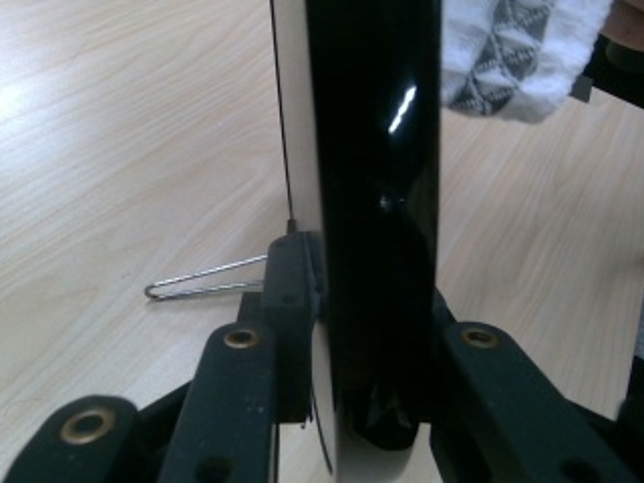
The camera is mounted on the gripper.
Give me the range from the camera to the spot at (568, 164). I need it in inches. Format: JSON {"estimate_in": 13.5}
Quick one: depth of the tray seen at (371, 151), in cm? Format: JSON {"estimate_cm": 5.5}
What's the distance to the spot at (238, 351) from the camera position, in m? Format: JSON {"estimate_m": 0.069}
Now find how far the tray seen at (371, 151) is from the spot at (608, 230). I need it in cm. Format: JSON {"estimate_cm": 31.0}
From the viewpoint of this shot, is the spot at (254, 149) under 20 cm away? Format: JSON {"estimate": false}
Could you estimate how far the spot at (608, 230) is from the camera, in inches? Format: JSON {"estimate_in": 12.0}
